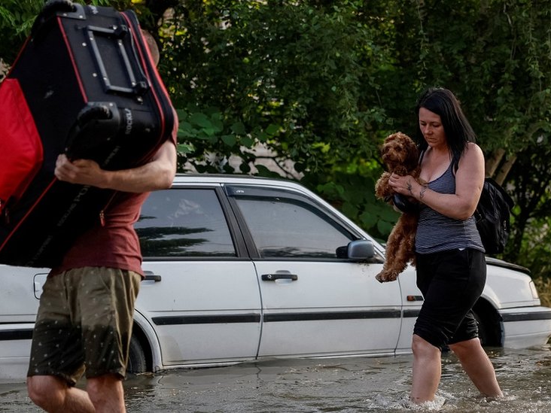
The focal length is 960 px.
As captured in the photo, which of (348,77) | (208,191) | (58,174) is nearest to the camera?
(58,174)

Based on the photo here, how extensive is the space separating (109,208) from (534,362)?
444cm

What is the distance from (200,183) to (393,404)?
204cm

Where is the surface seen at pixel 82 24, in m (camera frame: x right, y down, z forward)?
(-0.69, -0.65, 3.39)

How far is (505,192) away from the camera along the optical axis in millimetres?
5239

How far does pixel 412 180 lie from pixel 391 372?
2.02 metres

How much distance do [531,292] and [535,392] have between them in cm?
178

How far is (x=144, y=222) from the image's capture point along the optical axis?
615 centimetres

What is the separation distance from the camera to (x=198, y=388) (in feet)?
19.2

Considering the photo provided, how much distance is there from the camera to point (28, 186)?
340 cm

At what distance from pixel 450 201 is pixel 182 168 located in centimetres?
462

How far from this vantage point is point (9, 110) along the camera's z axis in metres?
3.54

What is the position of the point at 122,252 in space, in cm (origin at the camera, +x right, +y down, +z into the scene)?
(-58, 17, 359)

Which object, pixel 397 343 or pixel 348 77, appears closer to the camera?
pixel 397 343

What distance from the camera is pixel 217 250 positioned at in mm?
6279

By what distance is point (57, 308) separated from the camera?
143 inches

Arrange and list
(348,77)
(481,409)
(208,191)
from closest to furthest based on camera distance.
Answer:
(481,409), (208,191), (348,77)

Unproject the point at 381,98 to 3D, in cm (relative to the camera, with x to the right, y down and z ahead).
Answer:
(109, -111, 992)

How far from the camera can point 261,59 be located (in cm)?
924

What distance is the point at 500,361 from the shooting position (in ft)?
22.9

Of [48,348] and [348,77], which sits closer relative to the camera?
[48,348]

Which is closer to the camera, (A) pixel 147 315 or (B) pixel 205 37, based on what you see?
(A) pixel 147 315

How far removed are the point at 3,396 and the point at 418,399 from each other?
2.43m
